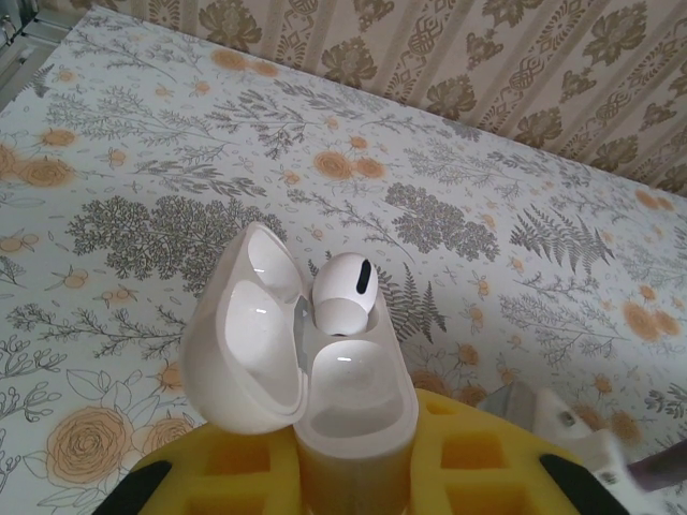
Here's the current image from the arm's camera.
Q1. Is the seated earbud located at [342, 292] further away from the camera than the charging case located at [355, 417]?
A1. yes

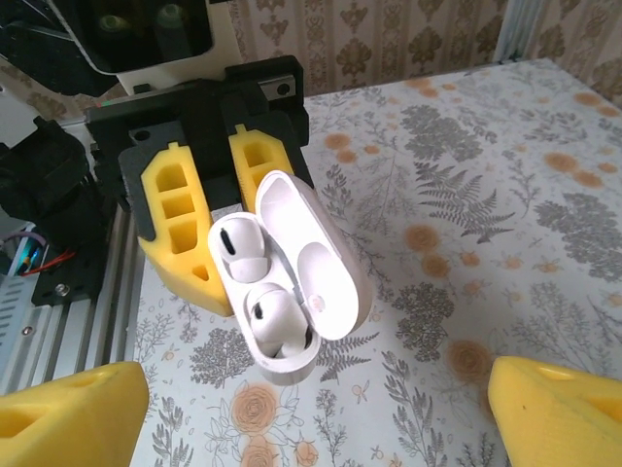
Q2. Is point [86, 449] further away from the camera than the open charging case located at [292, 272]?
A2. no

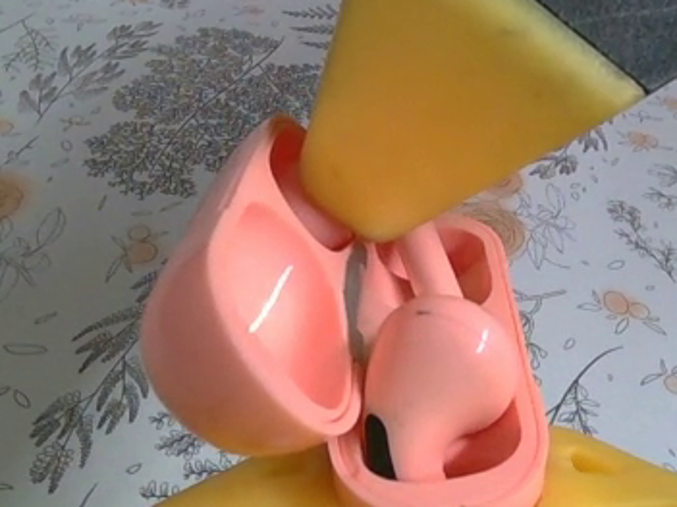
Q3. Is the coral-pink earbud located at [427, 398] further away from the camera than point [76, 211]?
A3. no

